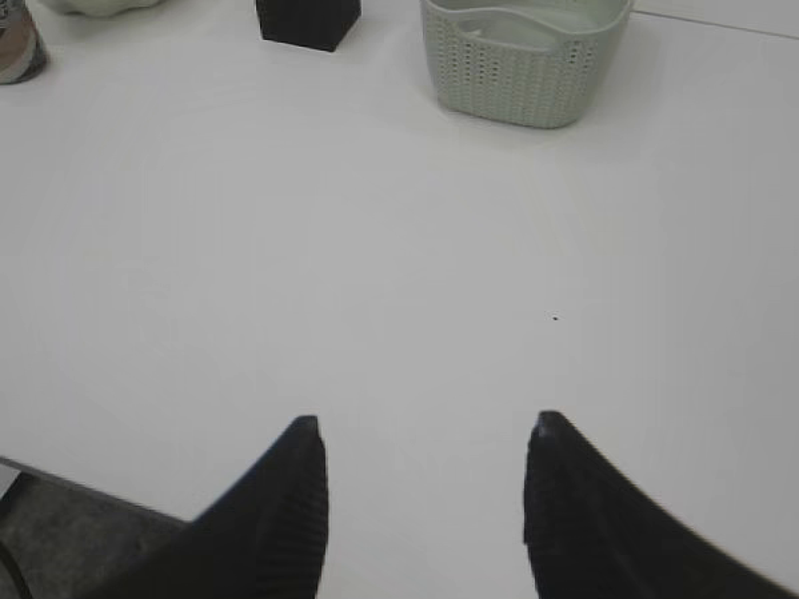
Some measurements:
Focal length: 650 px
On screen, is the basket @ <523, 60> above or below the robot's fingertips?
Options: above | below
above

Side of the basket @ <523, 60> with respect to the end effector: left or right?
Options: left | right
right

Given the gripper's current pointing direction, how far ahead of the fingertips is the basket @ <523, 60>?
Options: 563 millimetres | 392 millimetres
392 millimetres

